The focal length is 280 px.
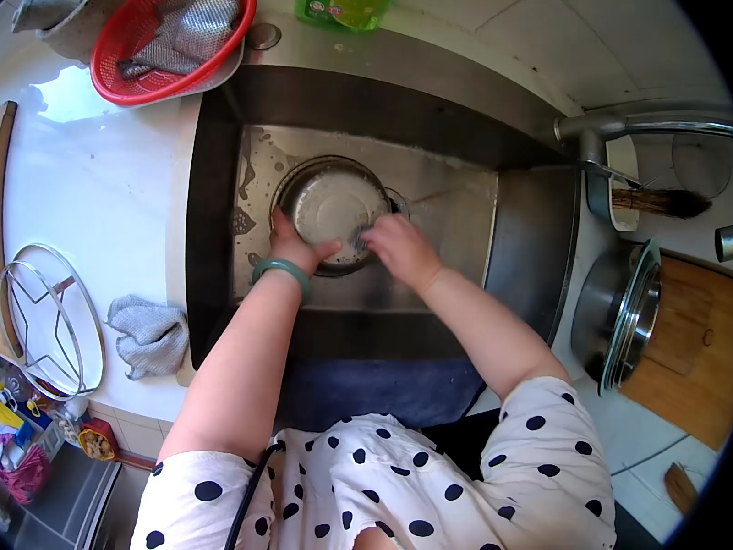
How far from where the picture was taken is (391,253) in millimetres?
362

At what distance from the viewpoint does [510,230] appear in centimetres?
53.1

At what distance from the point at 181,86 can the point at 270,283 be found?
0.704 feet

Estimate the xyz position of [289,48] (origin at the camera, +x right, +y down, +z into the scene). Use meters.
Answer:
(-0.078, -0.257, 0.234)

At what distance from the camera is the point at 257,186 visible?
16.93 inches

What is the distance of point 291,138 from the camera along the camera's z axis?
42.2 cm

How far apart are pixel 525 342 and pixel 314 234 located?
0.304 metres

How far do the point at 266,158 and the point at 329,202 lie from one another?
15.4 centimetres

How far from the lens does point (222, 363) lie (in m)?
0.201

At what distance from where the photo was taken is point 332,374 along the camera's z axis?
0.304 metres

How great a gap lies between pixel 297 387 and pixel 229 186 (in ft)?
1.055

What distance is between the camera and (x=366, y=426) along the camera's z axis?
0.925 ft

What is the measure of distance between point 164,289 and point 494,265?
1.924ft

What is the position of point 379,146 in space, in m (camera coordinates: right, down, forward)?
(0.026, -0.227, 0.463)

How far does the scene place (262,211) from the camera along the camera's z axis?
1.451 feet

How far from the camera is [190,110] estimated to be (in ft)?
0.643

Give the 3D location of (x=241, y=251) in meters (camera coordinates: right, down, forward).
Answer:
(-0.212, -0.039, 0.446)
